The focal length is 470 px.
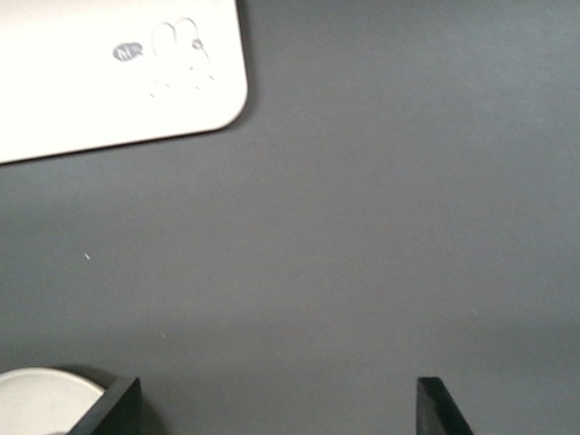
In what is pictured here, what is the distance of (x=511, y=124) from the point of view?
379 mm

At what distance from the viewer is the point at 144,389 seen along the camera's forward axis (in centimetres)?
44.3

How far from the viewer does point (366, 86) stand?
1.286 feet

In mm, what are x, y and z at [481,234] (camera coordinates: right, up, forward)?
(161, -14, 389)

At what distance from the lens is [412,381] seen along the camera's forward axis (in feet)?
1.335

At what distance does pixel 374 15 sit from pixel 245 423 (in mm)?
378

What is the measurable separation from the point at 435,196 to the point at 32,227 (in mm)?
371

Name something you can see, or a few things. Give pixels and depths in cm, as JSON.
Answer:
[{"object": "plate", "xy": [13, 421], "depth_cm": 45.9}]

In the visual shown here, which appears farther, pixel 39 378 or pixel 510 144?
pixel 39 378

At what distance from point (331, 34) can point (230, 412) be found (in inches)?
13.70

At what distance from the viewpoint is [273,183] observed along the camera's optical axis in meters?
0.409

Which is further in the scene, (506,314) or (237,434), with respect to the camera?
(237,434)

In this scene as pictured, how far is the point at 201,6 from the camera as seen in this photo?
15.84 inches

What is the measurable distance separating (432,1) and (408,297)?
9.66 inches

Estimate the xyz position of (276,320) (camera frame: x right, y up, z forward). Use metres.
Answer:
(-0.012, -0.092, 0.419)

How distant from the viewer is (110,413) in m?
0.128

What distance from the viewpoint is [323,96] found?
39.7cm

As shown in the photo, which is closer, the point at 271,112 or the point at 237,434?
the point at 271,112
